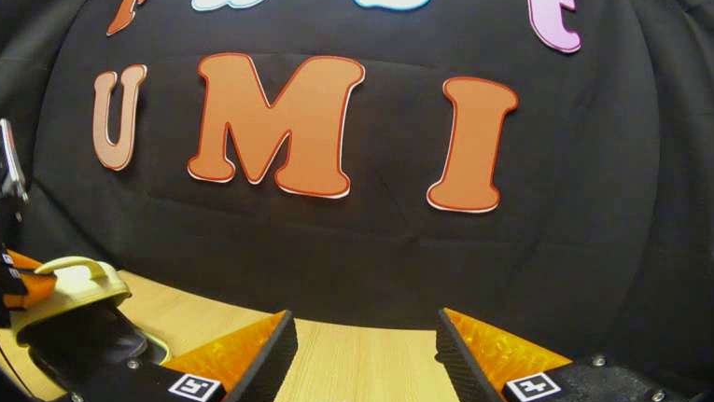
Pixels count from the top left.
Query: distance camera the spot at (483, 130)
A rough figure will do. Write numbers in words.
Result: fifty-four centimetres
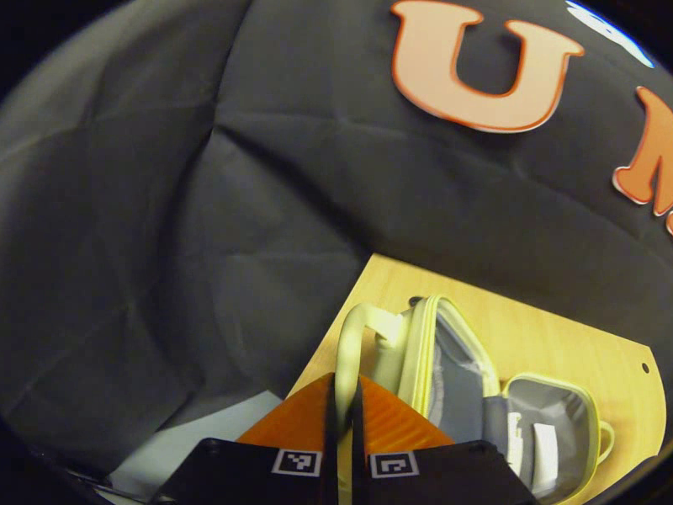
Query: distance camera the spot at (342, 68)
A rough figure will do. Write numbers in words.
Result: forty-three centimetres
